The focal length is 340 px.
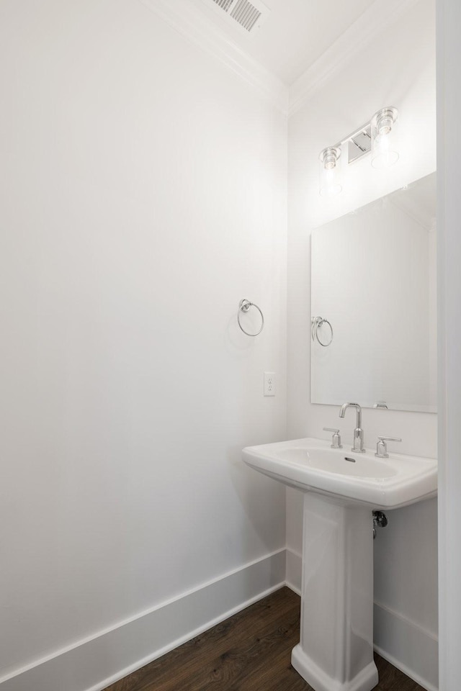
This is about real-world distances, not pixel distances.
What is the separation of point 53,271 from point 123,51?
945 mm

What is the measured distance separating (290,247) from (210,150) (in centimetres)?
65

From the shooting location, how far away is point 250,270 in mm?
1753

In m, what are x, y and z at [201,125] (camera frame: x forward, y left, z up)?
(1.60, 0.14, 1.02)

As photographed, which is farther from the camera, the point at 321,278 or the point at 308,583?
the point at 321,278

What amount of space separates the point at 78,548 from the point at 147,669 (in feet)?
1.77

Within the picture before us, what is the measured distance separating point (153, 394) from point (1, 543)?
66 centimetres

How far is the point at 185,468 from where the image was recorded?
4.78 feet

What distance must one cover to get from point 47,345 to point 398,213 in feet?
4.71

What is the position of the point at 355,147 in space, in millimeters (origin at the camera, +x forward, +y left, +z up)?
(1580, -575, 913)

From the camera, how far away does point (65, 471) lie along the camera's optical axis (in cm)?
117

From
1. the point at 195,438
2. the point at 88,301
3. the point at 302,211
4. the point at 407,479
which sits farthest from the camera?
the point at 302,211

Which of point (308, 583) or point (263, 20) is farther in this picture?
point (263, 20)

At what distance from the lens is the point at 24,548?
3.54 feet

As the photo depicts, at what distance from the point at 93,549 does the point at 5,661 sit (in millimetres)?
351

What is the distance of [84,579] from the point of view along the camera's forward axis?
1182 millimetres

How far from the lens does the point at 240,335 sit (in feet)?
5.54

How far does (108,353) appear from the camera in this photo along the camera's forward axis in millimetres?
1273

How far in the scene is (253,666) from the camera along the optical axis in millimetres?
1270

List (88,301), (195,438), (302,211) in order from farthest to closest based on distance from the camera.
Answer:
(302,211) > (195,438) > (88,301)

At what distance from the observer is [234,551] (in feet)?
5.24

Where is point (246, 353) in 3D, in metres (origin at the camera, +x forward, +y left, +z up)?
(1.71, -0.08, -0.04)

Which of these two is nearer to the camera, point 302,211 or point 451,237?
point 451,237
